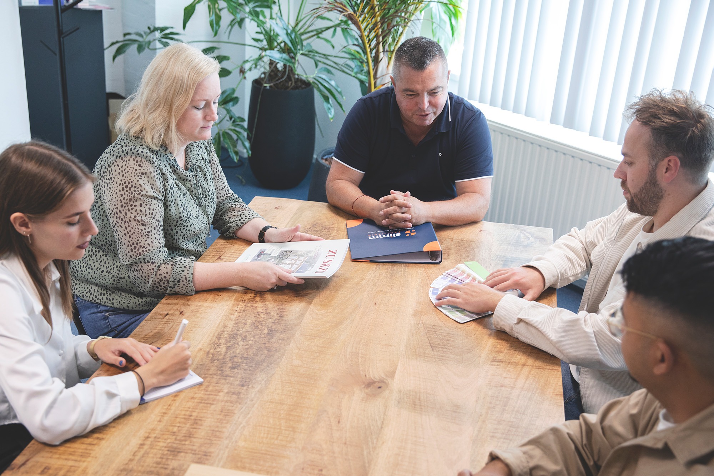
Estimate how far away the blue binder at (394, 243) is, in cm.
177.7
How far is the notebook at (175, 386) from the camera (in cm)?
114.8
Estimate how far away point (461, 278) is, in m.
1.598
